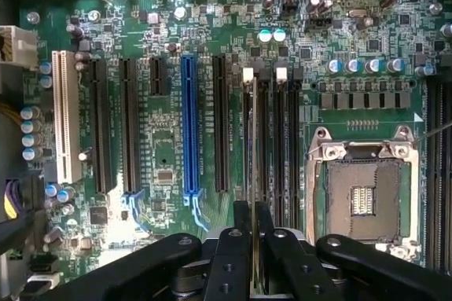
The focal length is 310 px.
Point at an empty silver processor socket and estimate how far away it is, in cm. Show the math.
Position in the image: (360, 195)
Opposite edges: (307, 183), (419, 183)
Size in the image = 419 - 307 = 112 px
True size ≈ 7.6 cm
Depth = focal length × true size / size in the image = 310 × 7.6 / 112 = 21.0 cm
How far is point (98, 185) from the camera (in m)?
0.20
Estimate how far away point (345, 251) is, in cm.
9.5
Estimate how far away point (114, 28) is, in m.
0.21
